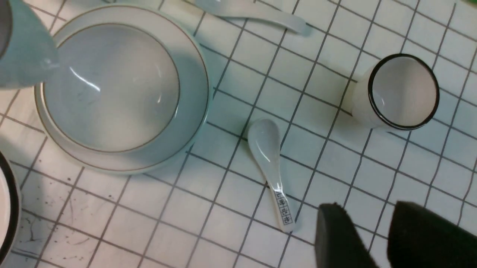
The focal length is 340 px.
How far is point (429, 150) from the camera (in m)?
0.415
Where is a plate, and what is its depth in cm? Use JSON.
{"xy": [136, 161], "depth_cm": 34.8}
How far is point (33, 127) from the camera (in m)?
0.353
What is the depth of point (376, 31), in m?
0.419
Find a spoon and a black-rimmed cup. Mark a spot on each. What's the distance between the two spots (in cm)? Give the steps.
Spoon: at (264, 136), depth ~ 36.7 cm
Black-rimmed cup: at (396, 89), depth ~ 36.2 cm
Gap in the image plane ~ 14.9 cm
Depth gap = 36.7 - 36.2 = 0.5 cm
Distance = sqrt(gap in the image plane**2 + depth gap**2) = sqrt(14.9**2 + 0.5**2) = 14.9 cm
